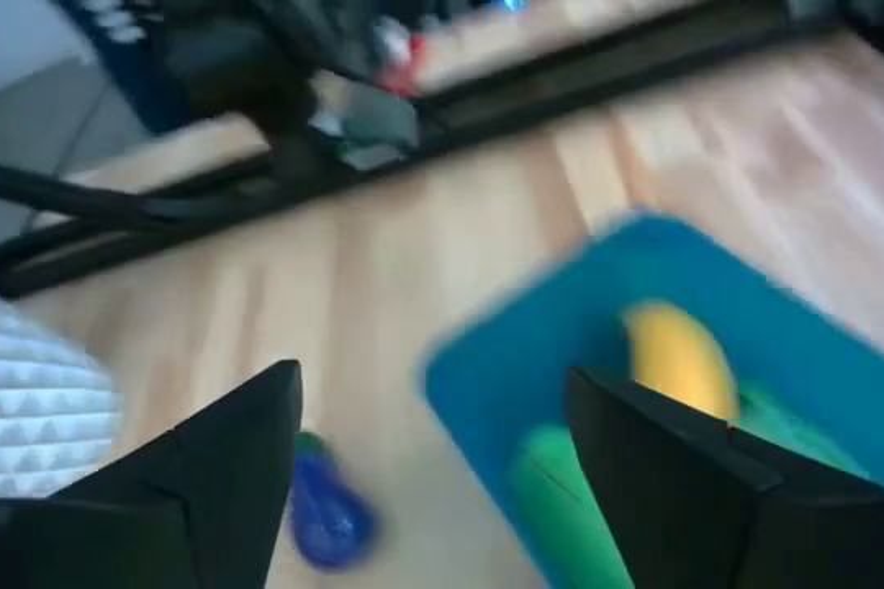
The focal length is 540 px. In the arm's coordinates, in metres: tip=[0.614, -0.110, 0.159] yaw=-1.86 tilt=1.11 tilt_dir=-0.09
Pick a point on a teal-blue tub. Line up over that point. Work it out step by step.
Teal-blue tub: at (842, 385)
Spot straight below the gripper: (542, 539)
Offset right in the image ≈ 0.110 m
Offset up in the image ≈ 0.038 m
Image right, in the arm's axes = (cos(yaw), sin(yaw)) = (cos(-1.86), sin(-1.86)) = (-0.285, -0.958)
Image up, in the arm's axes = (-sin(yaw), cos(yaw)) = (0.958, -0.285)
Move = offset right × image right + offset up × image up = 0.110 × (-0.285, -0.958) + 0.038 × (0.958, -0.285) = (0.005, -0.116) m
New position = tip + move = (0.614, -0.110) + (0.005, -0.116) = (0.619, -0.226) m
Length of the move = √(0.005² + (-0.116)²) = 0.116 m
Already lined up (within 0.02 m)? 0.116 ≥ 0.02, so no
